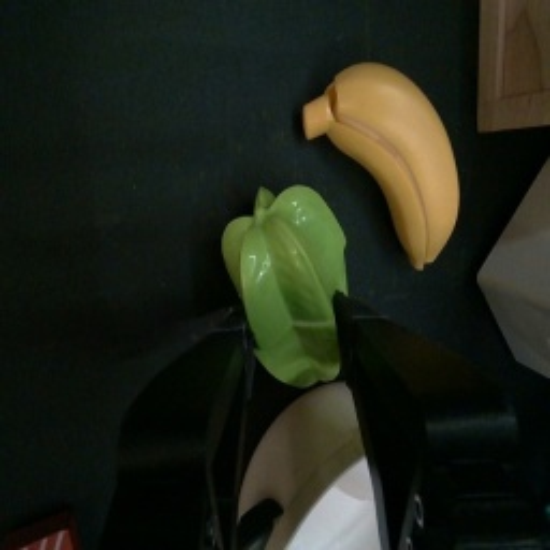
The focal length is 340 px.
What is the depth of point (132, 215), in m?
0.13
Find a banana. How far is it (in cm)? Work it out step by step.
Location: (372, 112)
Opposite edges: (335, 79), (454, 223)
Apparent size = sqrt((454 - 335)**2 + (223 - 79)**2) = 187 px
True size ~ 8.1 cm
Distance = focal length * true size / apparent size = 340 * 8.1 / 187 = 14.7 cm
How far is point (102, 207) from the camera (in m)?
0.13
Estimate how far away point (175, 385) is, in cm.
8.4
